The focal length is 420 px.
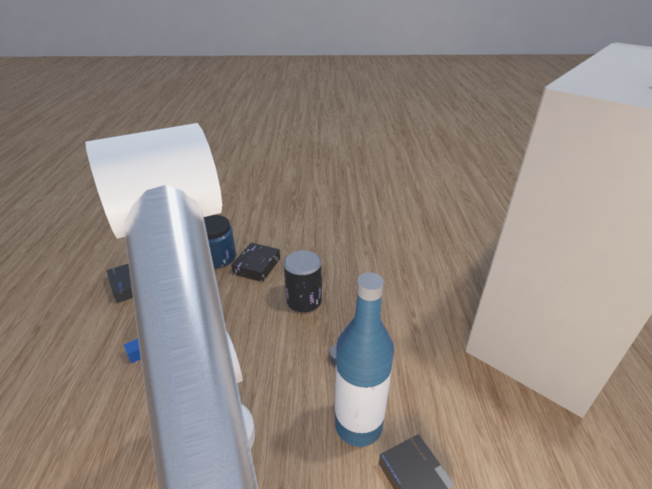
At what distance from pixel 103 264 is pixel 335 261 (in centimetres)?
54.1

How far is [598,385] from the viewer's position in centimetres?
62.4

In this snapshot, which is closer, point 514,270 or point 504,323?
point 514,270

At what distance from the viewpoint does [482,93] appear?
6.569 feet

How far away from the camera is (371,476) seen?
1.966 feet

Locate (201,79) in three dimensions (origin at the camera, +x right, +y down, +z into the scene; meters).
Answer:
(-0.651, -0.864, 2.197)

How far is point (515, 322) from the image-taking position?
672mm

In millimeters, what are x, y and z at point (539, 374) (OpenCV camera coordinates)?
(349, 213, 688)

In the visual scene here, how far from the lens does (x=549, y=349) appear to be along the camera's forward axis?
2.140 ft

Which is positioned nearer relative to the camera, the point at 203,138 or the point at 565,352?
the point at 203,138

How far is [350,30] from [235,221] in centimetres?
191.2

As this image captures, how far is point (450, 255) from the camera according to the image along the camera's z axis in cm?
100.6

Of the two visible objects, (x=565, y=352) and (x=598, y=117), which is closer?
(x=598, y=117)

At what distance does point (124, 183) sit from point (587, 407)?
2.372 feet

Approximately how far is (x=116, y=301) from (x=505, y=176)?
1.153m

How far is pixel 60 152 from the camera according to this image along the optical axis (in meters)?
1.475

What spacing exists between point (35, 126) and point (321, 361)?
5.307ft

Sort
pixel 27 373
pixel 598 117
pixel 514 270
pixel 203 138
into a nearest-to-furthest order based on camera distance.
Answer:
pixel 203 138
pixel 598 117
pixel 514 270
pixel 27 373

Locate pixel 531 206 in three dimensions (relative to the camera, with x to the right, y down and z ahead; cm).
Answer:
(27.8, -5.1, 56.7)

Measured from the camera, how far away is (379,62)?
247.5cm

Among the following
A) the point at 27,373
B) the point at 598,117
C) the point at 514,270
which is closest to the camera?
the point at 598,117

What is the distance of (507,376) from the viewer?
732 mm

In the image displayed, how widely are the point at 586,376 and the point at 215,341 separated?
61.0 centimetres
